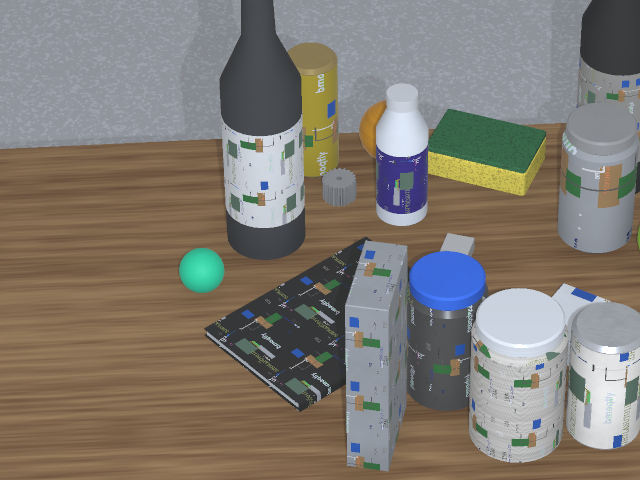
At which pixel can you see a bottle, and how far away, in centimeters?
(401, 159), 243.2 centimeters

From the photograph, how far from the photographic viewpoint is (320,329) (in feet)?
7.732

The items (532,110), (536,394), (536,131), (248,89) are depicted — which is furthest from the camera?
(532,110)

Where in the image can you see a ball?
(201, 270)

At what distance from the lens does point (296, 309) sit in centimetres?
237.9

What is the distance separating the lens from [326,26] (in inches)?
168.71

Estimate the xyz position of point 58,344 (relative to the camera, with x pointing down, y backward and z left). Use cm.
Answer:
(9.7, -236.1, 24.3)

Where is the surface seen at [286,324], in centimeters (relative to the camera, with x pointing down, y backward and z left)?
(7.8, -236.3, 3.1)

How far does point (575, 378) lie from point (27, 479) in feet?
1.594

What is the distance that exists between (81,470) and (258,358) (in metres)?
0.203

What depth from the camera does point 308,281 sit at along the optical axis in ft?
7.904

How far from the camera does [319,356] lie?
2.328m

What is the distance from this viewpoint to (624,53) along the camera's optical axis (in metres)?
2.399

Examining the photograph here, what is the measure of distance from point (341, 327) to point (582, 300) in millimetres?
224

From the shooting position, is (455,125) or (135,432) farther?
(455,125)

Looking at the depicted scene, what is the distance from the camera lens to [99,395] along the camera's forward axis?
7.568 ft

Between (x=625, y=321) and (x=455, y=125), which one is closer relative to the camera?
(x=625, y=321)

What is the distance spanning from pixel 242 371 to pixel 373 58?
1.937 metres

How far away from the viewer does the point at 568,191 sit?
2.411m
